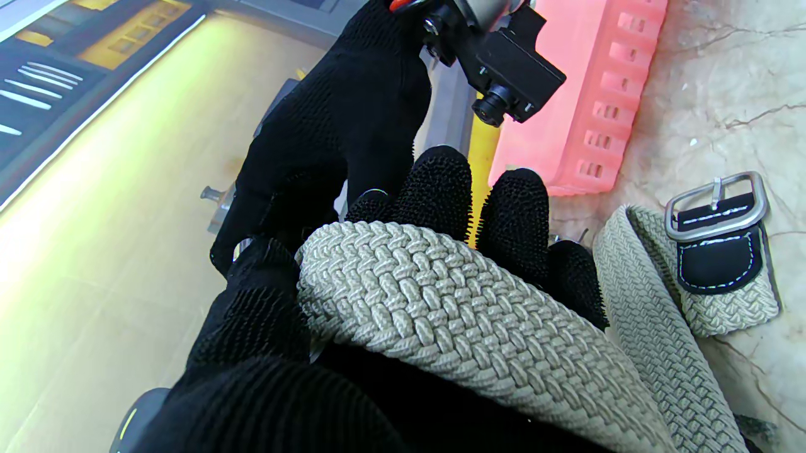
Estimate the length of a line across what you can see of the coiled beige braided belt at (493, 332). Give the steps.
True span ≈ 2.6 cm
Opposite edges: (472, 389), (515, 276)
Span in the image = sqrt((515 - 472)^2 + (389 - 276)^2) = 121 px
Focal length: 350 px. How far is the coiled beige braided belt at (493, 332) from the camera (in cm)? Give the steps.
Distance = focal length * true span / span in the image = 350 * 2.6 / 121 = 7.5 cm
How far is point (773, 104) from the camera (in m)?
0.178
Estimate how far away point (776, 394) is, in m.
0.146
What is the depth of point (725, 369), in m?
0.170
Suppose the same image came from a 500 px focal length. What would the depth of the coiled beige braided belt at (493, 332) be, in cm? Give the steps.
Distance = focal length * true span / span in the image = 500 * 2.6 / 121 = 10.7 cm
